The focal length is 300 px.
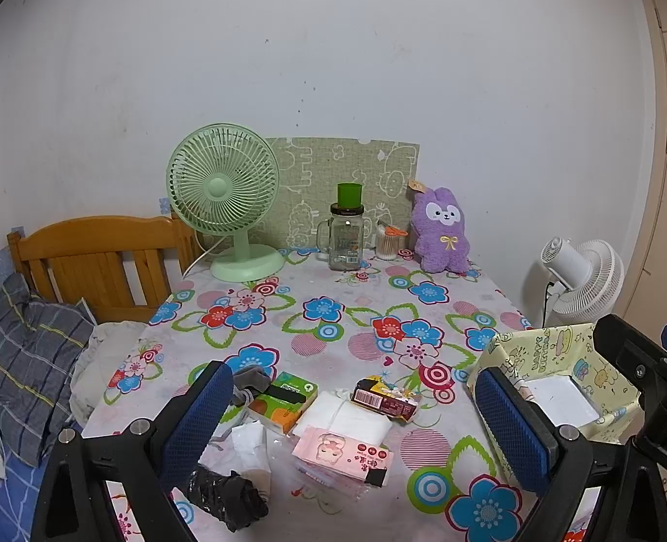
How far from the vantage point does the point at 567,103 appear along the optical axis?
60.1 cm

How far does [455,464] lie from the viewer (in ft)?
0.825

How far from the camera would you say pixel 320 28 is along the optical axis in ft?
1.785

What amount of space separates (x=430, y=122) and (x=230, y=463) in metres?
0.782

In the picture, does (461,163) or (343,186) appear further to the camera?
(461,163)

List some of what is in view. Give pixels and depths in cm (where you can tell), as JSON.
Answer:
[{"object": "flowered bench", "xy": [350, 329], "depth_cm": 47.6}, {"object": "purple plush rabbit", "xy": [440, 231], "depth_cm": 65.4}, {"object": "white folded cloth", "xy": [345, 419], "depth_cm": 29.1}, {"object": "glass jar", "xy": [345, 241]}, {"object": "green fan", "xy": [226, 202], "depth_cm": 50.2}, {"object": "crumpled white tissue", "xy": [253, 446], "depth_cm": 27.1}]

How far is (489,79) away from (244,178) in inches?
26.32

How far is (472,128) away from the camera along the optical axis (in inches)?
26.00

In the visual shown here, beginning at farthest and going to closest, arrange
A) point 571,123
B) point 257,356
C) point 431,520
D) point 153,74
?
point 571,123, point 153,74, point 257,356, point 431,520

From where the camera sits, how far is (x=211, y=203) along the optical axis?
19.59 inches

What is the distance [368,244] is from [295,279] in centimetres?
24.8

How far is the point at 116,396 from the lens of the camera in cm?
31.2

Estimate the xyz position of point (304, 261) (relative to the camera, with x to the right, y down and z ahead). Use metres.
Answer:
(-0.068, -0.024, 0.712)

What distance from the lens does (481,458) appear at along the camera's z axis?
25.3cm

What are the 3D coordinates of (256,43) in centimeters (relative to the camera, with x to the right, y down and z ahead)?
(-19.5, -54.7, 55.2)

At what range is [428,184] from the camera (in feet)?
2.389

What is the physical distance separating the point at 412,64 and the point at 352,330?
635 millimetres

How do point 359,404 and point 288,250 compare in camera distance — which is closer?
point 359,404
